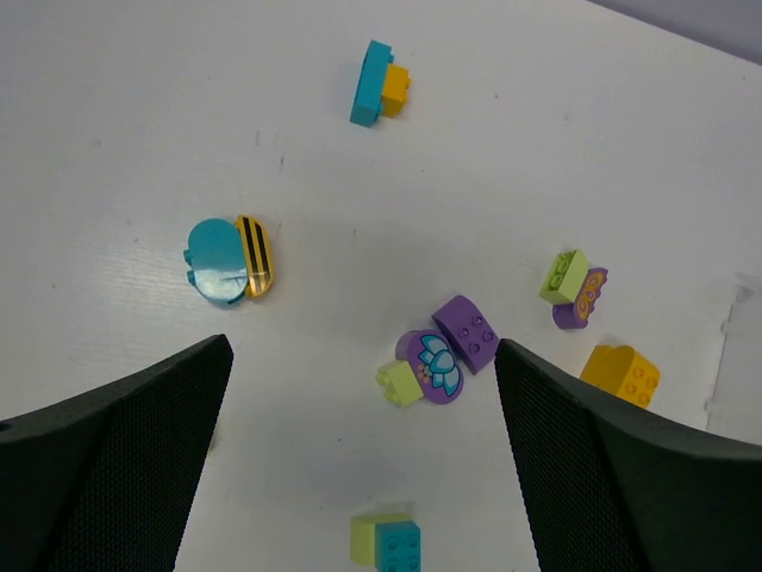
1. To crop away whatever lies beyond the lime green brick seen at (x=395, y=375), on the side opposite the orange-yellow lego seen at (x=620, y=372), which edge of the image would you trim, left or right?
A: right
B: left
B
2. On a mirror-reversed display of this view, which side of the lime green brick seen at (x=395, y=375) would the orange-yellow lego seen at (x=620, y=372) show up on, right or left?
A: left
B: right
A
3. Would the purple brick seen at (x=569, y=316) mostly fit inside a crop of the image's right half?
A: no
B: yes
B
